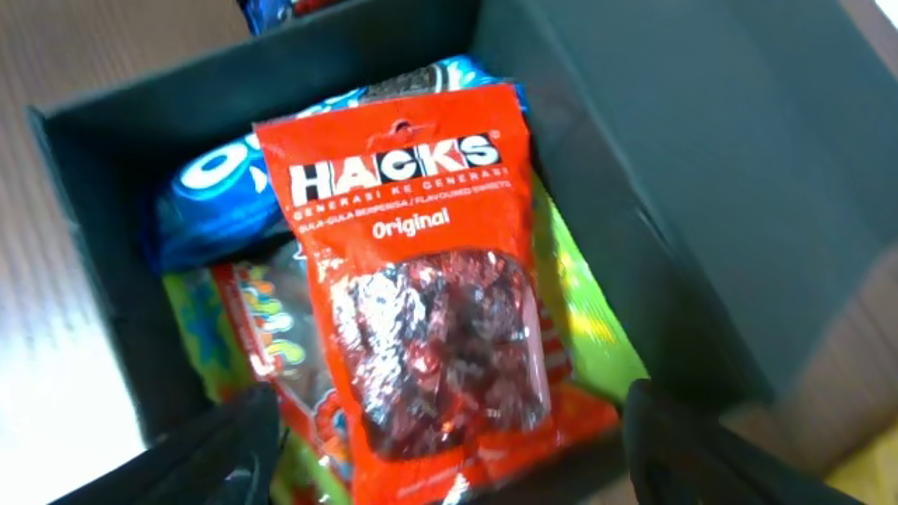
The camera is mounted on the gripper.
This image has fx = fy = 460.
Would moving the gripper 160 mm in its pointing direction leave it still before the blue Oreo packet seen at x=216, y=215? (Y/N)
N
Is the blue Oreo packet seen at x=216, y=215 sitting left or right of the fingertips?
left
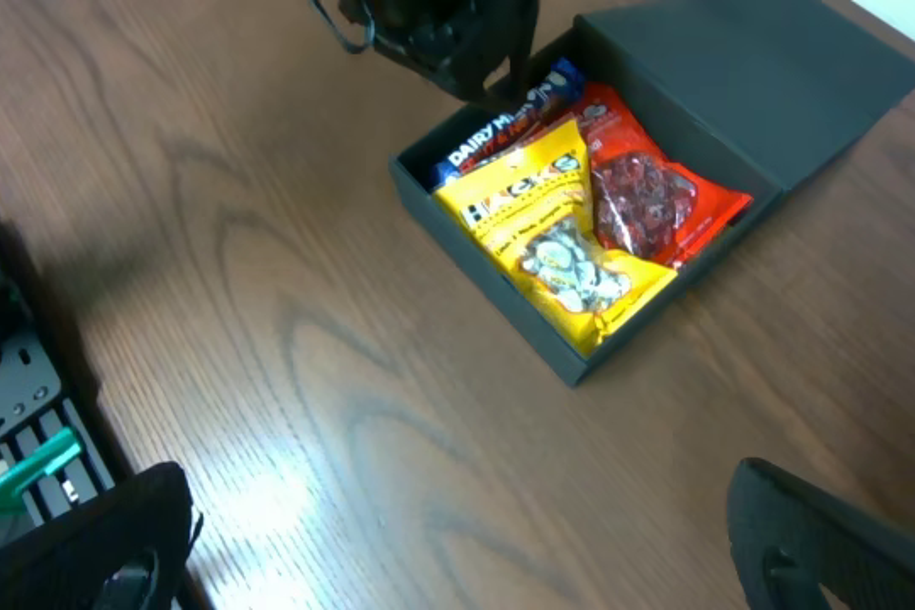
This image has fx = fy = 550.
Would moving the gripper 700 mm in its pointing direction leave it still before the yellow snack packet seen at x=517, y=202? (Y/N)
N
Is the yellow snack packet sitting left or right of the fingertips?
right
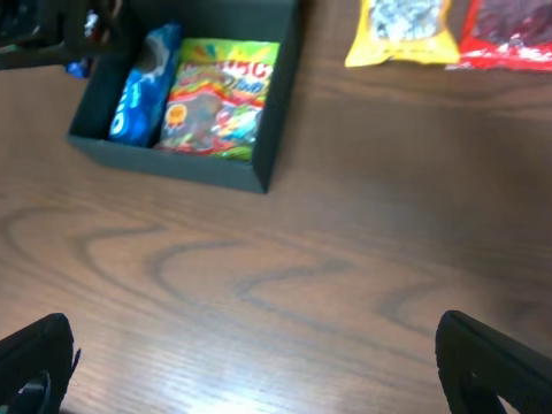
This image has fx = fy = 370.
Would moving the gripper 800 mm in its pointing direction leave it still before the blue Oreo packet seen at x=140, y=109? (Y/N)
N
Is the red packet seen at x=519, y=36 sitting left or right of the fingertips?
right
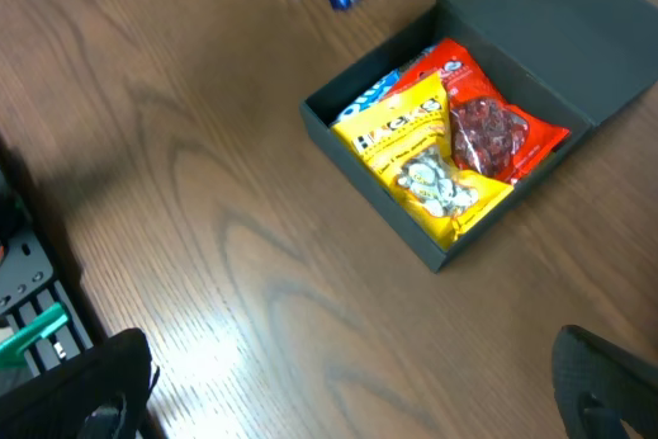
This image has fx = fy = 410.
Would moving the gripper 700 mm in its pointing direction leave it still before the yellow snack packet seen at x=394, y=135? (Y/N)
N
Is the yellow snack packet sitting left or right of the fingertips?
right
